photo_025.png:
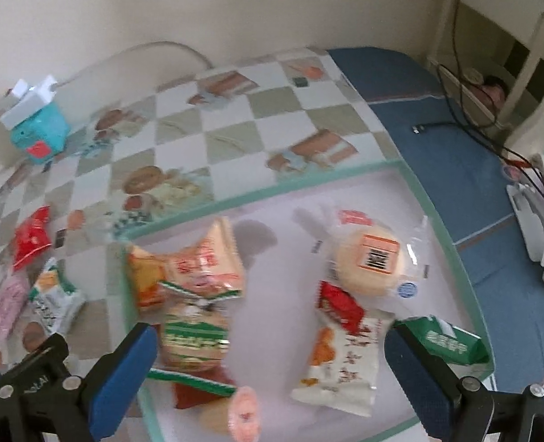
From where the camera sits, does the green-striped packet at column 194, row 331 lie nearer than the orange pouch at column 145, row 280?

yes

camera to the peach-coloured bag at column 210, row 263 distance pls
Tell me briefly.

Depth: 20.8 cm.

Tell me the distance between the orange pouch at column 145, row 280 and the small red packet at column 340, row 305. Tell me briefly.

About 15.3 cm apart.

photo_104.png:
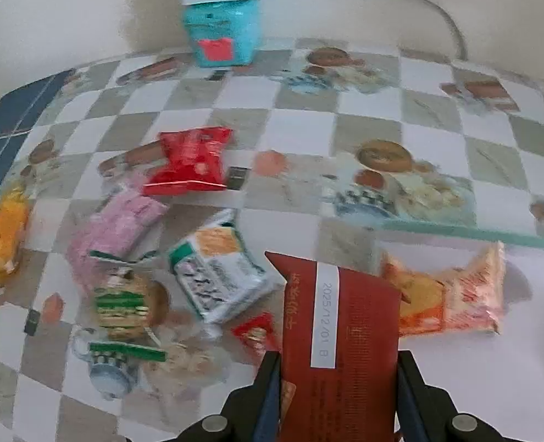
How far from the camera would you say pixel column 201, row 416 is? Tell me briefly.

About 20.2 cm from the camera.

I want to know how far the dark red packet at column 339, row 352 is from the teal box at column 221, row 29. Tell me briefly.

Roughly 36.5 cm in a straight line.

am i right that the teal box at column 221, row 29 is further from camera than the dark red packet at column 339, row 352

yes

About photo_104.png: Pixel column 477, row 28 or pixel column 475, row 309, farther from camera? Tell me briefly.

pixel column 477, row 28

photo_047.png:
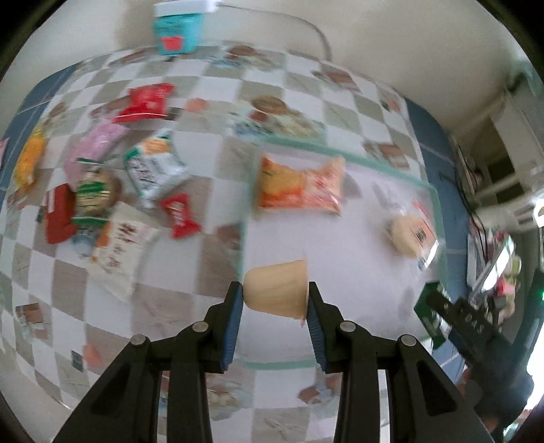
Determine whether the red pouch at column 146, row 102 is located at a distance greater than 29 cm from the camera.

no

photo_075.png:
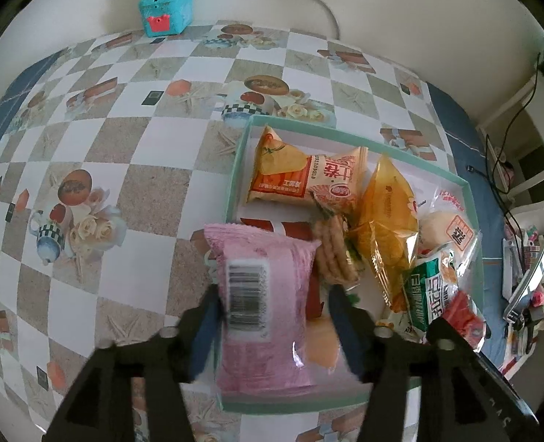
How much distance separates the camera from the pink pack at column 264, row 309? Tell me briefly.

Close to 10.1 cm.

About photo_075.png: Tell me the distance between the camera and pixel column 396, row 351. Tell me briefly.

Close to 6.2 cm.

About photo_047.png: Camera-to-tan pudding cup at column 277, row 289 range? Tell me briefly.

Approximately 11.1 cm.

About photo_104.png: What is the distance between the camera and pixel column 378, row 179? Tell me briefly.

27.9 cm from the camera.

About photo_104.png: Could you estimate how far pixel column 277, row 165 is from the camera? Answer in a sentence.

It's roughly 29.9 cm from the lens.

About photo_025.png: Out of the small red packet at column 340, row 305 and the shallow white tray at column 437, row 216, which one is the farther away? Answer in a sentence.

That's the shallow white tray.

